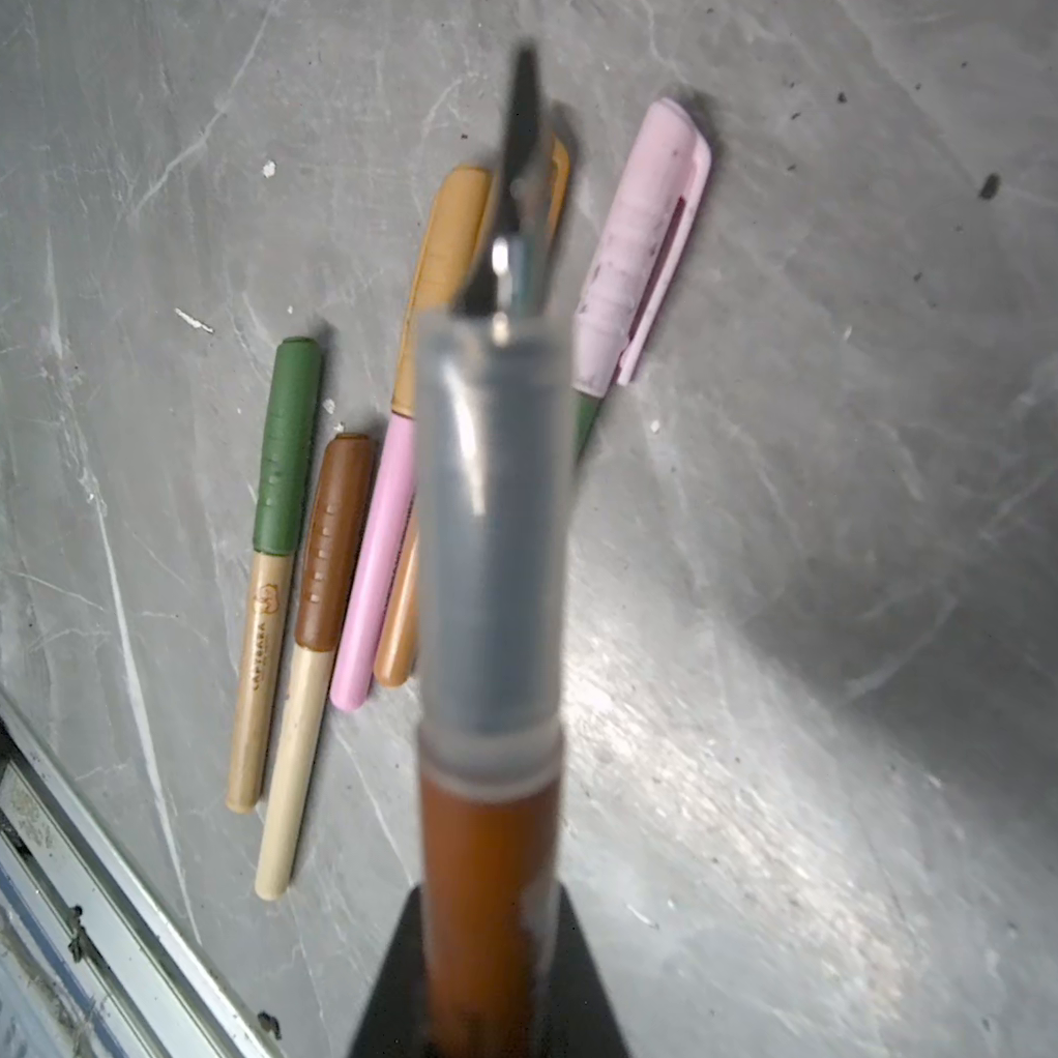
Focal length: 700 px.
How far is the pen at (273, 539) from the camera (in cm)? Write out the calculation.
Actual size ≈ 13.7 cm
Edge pixels: (237, 812), (301, 338)
Size in the image = √((301 - 237)² + (812 - 338)²) = 478 px
Distance from the camera = focal length × actual size / size in the image = 700 × 13.7 / 478 = 20.1 cm
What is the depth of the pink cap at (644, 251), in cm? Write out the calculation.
Actual size ≈ 1.8 cm
Edge pixels: (600, 236), (676, 263)
Size in the image = √((676 - 600)² + (263 - 236)²) = 81 px
Distance from the camera = focal length × actual size / size in the image = 700 × 1.8 / 81 = 15.6 cm
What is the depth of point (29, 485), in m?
0.273
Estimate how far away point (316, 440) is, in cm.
20.5
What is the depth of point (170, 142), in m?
0.227
